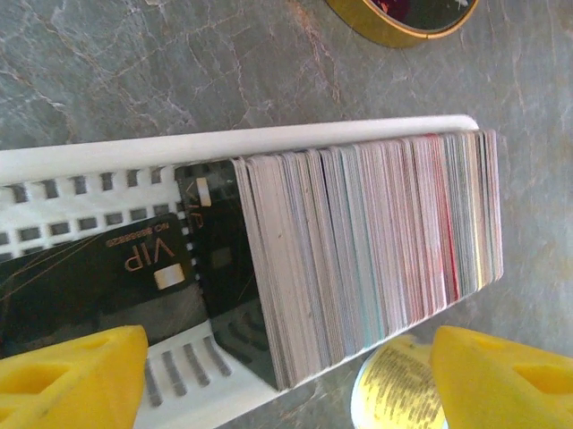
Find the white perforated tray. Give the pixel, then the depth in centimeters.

(224,143), 12.3 centimetres

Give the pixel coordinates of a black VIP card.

(98,277)

